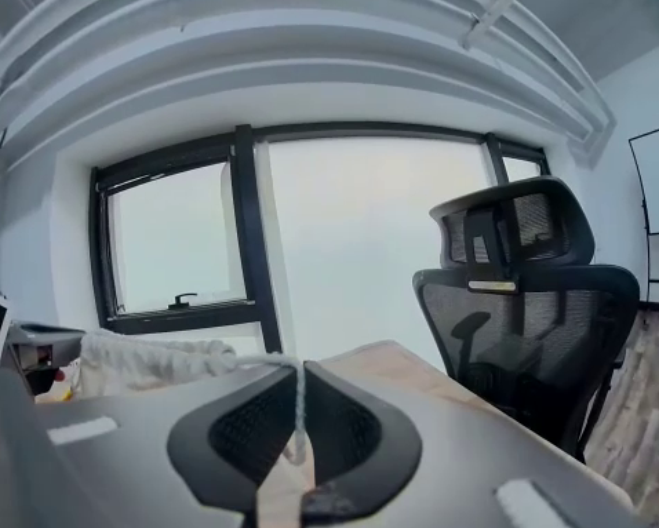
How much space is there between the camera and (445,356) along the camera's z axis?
1.893 feet

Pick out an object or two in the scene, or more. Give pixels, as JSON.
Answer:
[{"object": "string", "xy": [299, 405]}]

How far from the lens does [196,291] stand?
907 millimetres

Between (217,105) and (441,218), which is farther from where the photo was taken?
(217,105)

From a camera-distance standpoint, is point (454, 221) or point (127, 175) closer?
point (454, 221)

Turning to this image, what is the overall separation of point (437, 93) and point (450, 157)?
493mm

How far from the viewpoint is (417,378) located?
1.612 ft

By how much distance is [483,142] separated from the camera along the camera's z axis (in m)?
1.22

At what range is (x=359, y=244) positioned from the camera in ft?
3.47

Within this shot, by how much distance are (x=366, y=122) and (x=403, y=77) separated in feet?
1.01

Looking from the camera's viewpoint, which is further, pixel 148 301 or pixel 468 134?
pixel 468 134

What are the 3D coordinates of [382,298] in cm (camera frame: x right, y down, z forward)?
(28.0, 18.1, 108.3)

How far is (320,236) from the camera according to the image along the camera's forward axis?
1020 mm

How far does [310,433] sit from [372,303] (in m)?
1.01

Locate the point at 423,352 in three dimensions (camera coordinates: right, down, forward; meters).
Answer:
(0.559, 0.512, 1.135)

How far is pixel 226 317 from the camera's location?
87.7 centimetres

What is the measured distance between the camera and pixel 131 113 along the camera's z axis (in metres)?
0.51

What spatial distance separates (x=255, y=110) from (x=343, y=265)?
0.84 meters
